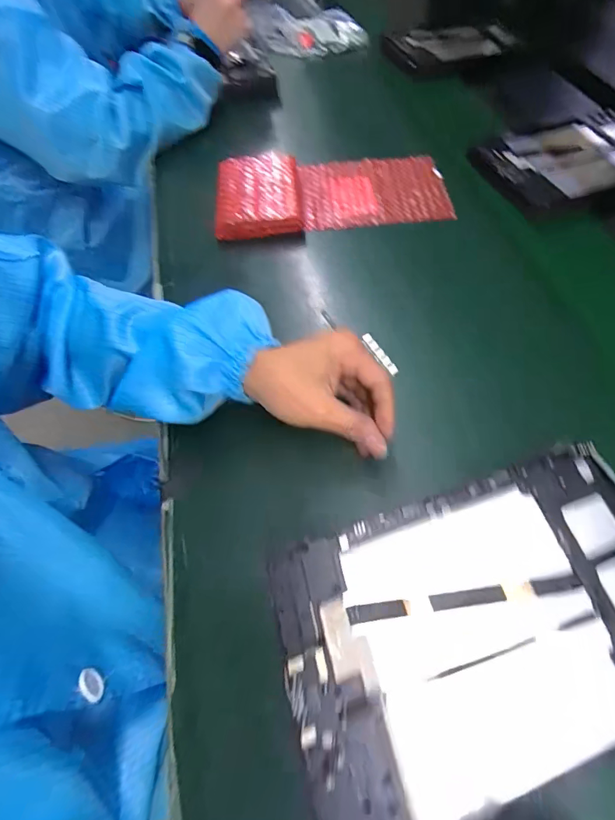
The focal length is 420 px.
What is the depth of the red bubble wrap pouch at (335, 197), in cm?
51.8
